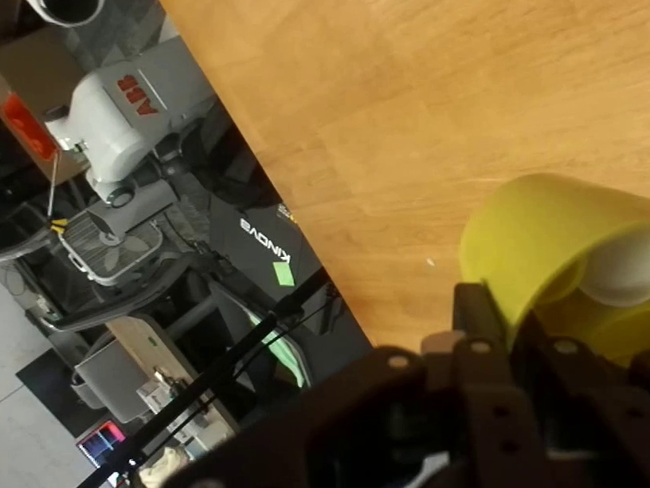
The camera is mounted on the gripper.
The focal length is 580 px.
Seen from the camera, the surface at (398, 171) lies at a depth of 50 cm.
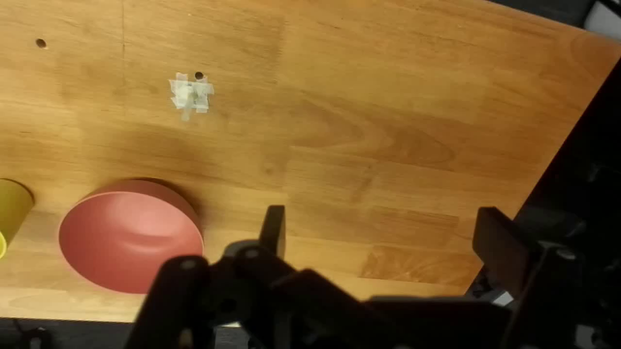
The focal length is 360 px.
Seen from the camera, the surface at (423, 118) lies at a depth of 47 cm.
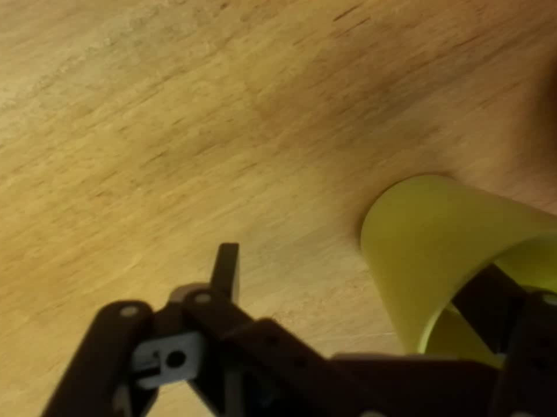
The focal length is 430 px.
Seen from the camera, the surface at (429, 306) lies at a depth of 14 cm.
